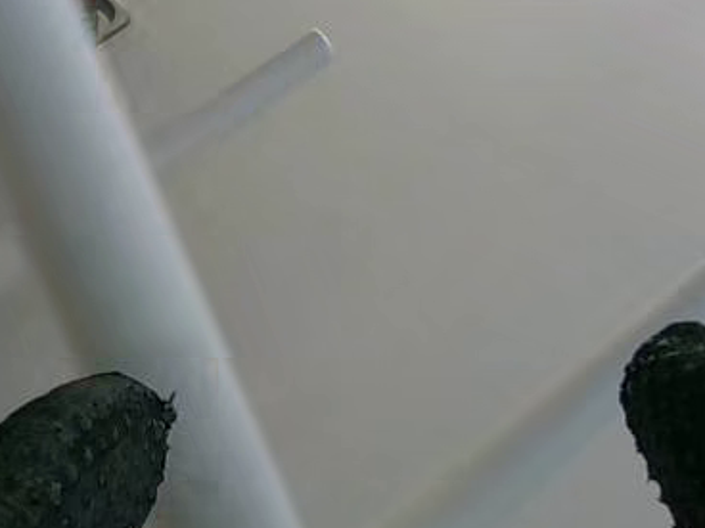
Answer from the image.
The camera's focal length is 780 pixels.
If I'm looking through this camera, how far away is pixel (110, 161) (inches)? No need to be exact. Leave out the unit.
4
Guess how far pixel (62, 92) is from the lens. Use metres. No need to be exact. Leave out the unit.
0.11
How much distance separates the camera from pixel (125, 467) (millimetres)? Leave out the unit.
85
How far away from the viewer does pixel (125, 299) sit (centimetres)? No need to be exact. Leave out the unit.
11
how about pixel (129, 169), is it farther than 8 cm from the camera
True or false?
True
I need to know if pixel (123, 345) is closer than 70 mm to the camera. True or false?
False
